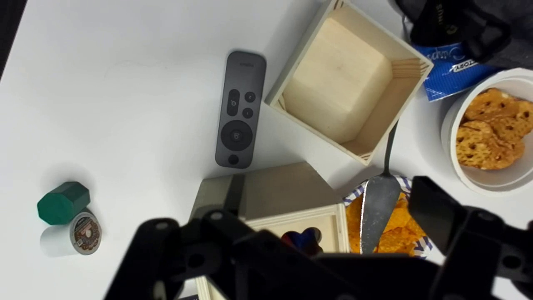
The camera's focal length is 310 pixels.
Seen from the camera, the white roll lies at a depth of 0.338 metres.
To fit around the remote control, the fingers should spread 0.047 metres.
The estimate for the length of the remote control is 0.142 metres.
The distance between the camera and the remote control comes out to 0.371 metres.
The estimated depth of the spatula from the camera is 0.382 metres.
